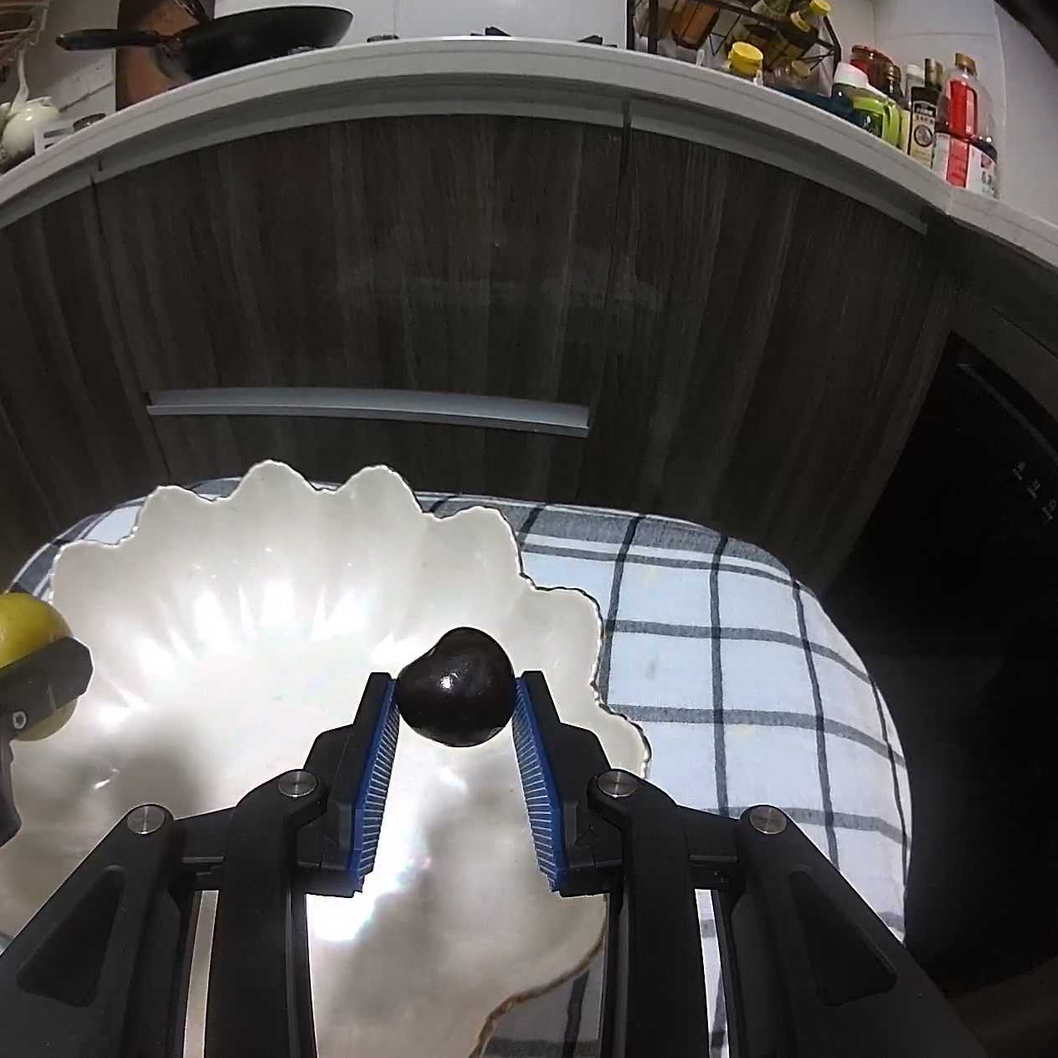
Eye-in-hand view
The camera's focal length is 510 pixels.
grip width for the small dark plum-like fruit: 28 millimetres.
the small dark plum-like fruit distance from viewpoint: 112 millimetres.
